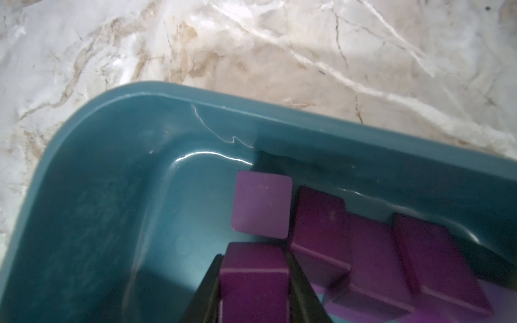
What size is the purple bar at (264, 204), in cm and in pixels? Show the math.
True size: about 2.9 cm
Edges: (234, 201), (290, 208)
Size in pixels = sqrt((290 - 234)^2 + (208 - 201)^2) = 56 px
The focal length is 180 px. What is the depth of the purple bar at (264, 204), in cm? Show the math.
Distance from the camera = focal length * true size / size in pixels = 180 * 2.9 / 56 = 9.3 cm
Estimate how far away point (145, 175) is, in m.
0.12
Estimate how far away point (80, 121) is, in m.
0.07
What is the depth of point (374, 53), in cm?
12.5
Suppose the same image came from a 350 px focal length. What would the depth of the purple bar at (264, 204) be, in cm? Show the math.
Distance from the camera = focal length * true size / size in pixels = 350 * 2.9 / 56 = 18.1 cm
